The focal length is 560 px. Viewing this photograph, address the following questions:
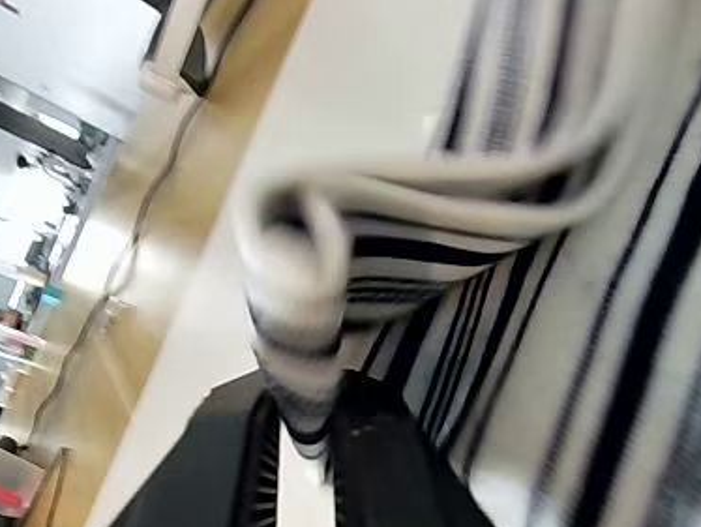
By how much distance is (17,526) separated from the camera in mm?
543

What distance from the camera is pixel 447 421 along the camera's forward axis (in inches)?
4.18

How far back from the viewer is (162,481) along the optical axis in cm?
6.1

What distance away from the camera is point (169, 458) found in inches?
2.52

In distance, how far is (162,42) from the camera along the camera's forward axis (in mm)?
577

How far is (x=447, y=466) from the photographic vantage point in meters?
0.067

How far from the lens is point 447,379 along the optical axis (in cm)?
10.9
